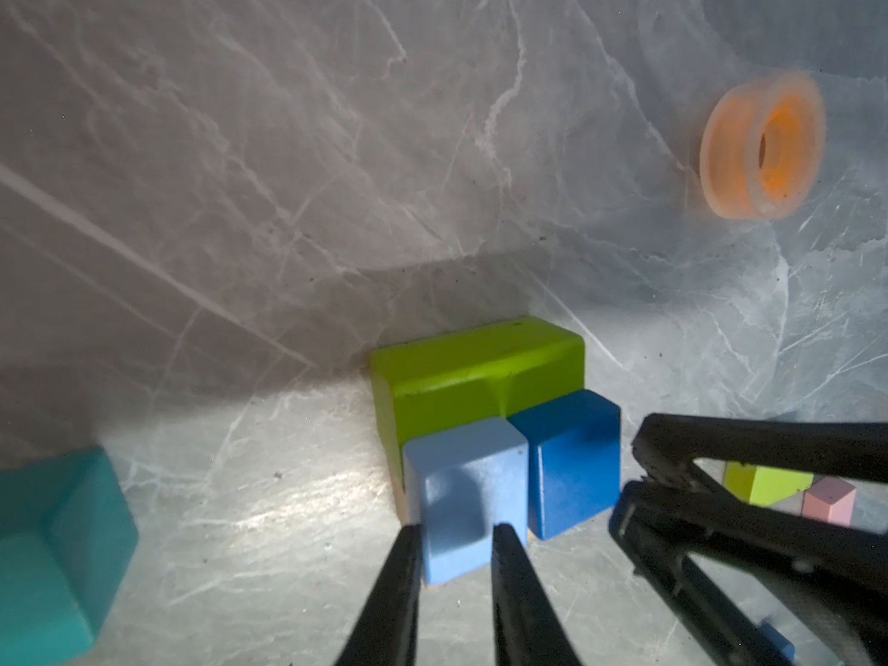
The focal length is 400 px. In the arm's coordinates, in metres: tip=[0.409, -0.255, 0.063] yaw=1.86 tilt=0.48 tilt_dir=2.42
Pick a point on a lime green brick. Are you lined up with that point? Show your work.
Lime green brick: pixel (454, 379)
Going straight down, the gripper lands at: (449, 542)
Offset right in the image ≈ 0.008 m
Offset up in the image ≈ 0.032 m
Image right, in the arm's axes = (cos(yaw), sin(yaw)) = (cos(1.86), sin(1.86)) = (-0.285, 0.958)
Image up, in the arm's axes = (-sin(yaw), cos(yaw)) = (-0.958, -0.285)
Move = offset right * image right + offset up * image up = 0.008 * (-0.285, 0.958) + 0.032 * (-0.958, -0.285) = (-0.033, -0.001) m
Goal = tip + move = (0.409, -0.255) + (-0.033, -0.001) = (0.376, -0.256) m
Distance to move = sqrt((-0.033)^2 + (-0.001)^2) = 0.033 m
Lined up (within 0.02 m)? 0.033 >= 0.02, so no
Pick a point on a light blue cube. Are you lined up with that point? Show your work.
Light blue cube: pixel (466, 466)
Going straight down, the gripper lands at: (449, 542)
Offset right in the image ≈ 0.005 m
Offset up in the image ≈ 0.017 m
Image right, in the arm's axes = (cos(yaw), sin(yaw)) = (cos(1.86), sin(1.86)) = (-0.285, 0.958)
Image up, in the arm's axes = (-sin(yaw), cos(yaw)) = (-0.958, -0.285)
Move = offset right * image right + offset up * image up = 0.005 * (-0.285, 0.958) + 0.017 * (-0.958, -0.285) = (-0.018, 0.000) m
Goal = tip + move = (0.409, -0.255) + (-0.018, 0.000) = (0.391, -0.255) m
Distance to move = sqrt((-0.018)^2 + 0.000^2) = 0.018 m
Lined up (within 0.02 m)? 0.018 < 0.02, so yes
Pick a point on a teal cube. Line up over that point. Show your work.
Teal cube: pixel (17, 551)
Going straight down, the gripper lands at: (449, 542)
Offset right in the image ≈ -0.080 m
Offset up in the image ≈ 0.014 m (measured in the arm's xy plane; from this camera angle, the point appears below the landing spot)
Image right, in the arm's axes = (cos(yaw), sin(yaw)) = (cos(1.86), sin(1.86)) = (-0.285, 0.958)
Image up, in the arm's axes = (-sin(yaw), cos(yaw)) = (-0.958, -0.285)
Move = offset right * image right + offset up * image up = -0.080 * (-0.285, 0.958) + 0.014 * (-0.958, -0.285) = (0.009, -0.081) m
Goal = tip + move = (0.409, -0.255) + (0.009, -0.081) = (0.418, -0.336) m
Distance to move = sqrt(0.009^2 + (-0.081)^2) = 0.081 m
Lined up to begin with (within 0.02 m)? 0.081 >= 0.02, so no
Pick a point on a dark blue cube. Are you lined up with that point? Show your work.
Dark blue cube: pixel (569, 429)
Going straight down, the gripper lands at: (449, 542)
Offset right in the image ≈ 0.035 m
Offset up in the image ≈ 0.020 m
Image right, in the arm's axes = (cos(yaw), sin(yaw)) = (cos(1.86), sin(1.86)) = (-0.285, 0.958)
Image up, in the arm's axes = (-sin(yaw), cos(yaw)) = (-0.958, -0.285)
Move = offset right * image right + offset up * image up = 0.035 * (-0.285, 0.958) + 0.020 * (-0.958, -0.285) = (-0.029, 0.028) m
Goal = tip + move = (0.409, -0.255) + (-0.029, 0.028) = (0.380, -0.227) m
Distance to move = sqrt((-0.029)^2 + 0.028^2) = 0.040 m
Lined up (within 0.02 m)? 0.040 >= 0.02, so no
